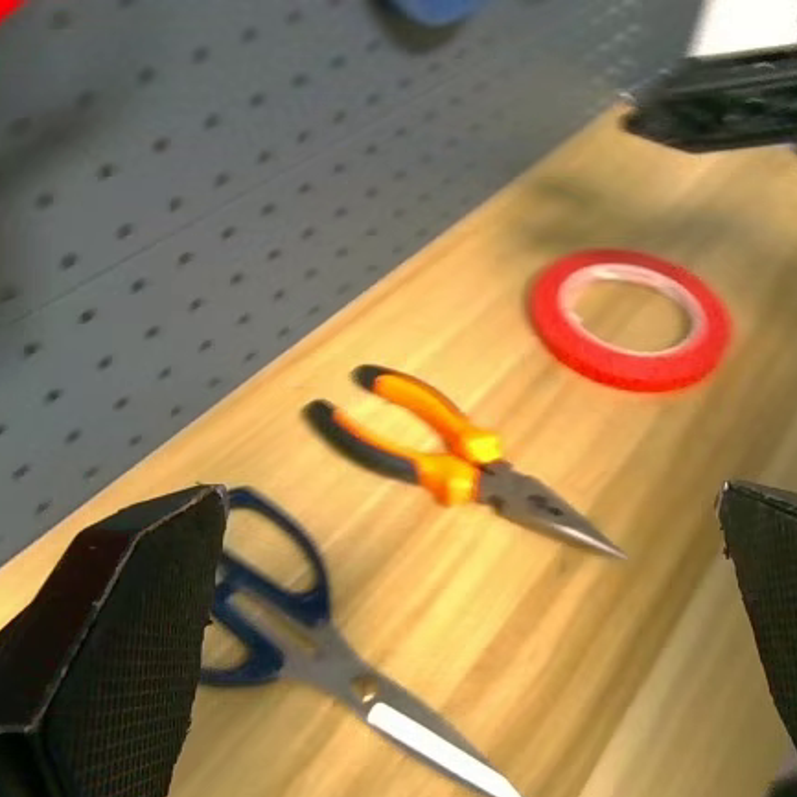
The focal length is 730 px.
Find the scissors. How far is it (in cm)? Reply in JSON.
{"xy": [326, 667], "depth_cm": 27.1}
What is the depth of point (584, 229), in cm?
45.9
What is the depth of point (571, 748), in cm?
25.7
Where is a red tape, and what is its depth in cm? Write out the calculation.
Pixel: (678, 367)
Edge pixels: (532, 288), (723, 351)
Span in pixels = √((723 − 532)² + (351 − 288)²) = 201 px
Actual span ≈ 10.9 cm
Distance from the camera = focal length × actual span ÷ span in pixels = 730 × 10.9 ÷ 201 = 39.6 cm
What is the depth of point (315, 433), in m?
0.348
